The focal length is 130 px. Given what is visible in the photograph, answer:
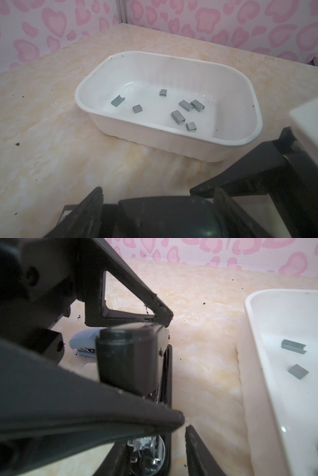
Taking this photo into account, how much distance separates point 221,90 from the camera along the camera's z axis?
25.2 cm

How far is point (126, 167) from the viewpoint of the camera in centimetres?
18.4

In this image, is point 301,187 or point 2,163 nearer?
point 301,187

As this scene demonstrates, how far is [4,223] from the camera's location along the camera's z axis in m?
0.14

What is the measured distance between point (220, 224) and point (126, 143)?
161 mm

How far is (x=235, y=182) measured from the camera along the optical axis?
10.9 cm

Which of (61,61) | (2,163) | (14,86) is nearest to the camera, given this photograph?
(2,163)

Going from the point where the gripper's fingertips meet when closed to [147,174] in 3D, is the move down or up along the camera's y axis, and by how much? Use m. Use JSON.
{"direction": "down", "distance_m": 0.019}

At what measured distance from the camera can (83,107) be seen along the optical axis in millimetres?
163

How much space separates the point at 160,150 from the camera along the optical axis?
202mm

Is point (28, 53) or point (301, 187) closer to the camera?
point (301, 187)

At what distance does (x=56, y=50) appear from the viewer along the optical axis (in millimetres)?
411

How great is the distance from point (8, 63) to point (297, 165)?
0.60m

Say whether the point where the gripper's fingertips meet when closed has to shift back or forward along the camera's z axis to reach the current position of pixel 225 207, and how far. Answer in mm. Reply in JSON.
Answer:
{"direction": "back", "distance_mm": 17}

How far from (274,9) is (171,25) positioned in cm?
33.5

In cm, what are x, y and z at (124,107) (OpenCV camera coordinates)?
(-6.5, -2.0, 25.3)

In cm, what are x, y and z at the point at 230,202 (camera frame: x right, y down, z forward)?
(4.0, 4.4, 7.6)

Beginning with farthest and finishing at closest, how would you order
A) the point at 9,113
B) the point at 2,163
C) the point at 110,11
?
the point at 110,11 > the point at 9,113 > the point at 2,163

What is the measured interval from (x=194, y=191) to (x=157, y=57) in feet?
0.72

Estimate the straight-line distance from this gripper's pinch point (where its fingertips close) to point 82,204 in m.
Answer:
0.05

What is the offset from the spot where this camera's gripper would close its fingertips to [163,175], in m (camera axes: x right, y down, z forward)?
(0.008, 0.020, 0.084)

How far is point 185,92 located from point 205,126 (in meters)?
0.09

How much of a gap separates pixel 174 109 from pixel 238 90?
4.36 inches

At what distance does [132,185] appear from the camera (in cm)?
17.0

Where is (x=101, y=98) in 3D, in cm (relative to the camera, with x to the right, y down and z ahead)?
(-10.3, -3.4, 23.6)

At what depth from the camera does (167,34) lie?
516mm
